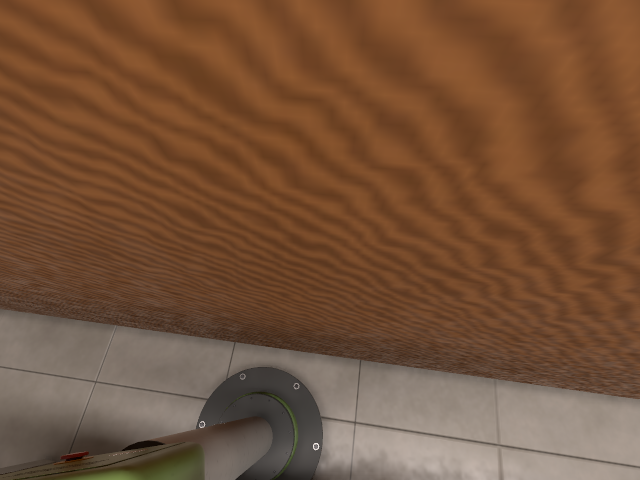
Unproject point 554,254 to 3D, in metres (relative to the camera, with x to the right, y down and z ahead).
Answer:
(0.262, 0.016, 0.388)

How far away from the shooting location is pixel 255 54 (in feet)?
0.681

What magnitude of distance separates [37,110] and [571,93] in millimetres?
386

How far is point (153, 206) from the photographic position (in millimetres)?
418

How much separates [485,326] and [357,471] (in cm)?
106.3

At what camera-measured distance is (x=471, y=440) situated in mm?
1461

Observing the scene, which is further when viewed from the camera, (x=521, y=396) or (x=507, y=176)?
(x=521, y=396)

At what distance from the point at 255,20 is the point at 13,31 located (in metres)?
0.159

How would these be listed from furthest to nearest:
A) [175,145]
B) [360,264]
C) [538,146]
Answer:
[360,264] → [175,145] → [538,146]

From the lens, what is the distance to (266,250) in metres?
0.500

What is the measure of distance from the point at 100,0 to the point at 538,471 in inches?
75.12

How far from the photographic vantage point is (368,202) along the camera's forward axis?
342 mm

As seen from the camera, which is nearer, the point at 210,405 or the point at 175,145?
the point at 175,145

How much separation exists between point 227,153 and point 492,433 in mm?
1678

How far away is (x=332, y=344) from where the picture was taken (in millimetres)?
1272

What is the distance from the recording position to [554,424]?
1476 millimetres

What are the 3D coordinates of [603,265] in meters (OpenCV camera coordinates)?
(0.323, 0.029, 0.396)

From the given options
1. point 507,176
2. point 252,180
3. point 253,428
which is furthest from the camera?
point 253,428

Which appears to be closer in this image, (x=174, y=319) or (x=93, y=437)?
(x=174, y=319)

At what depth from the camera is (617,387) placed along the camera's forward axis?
1264 mm

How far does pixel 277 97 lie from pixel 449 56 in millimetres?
110

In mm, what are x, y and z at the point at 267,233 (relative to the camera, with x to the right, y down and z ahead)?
(-67, -8, 444)

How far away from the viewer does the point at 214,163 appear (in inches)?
12.51
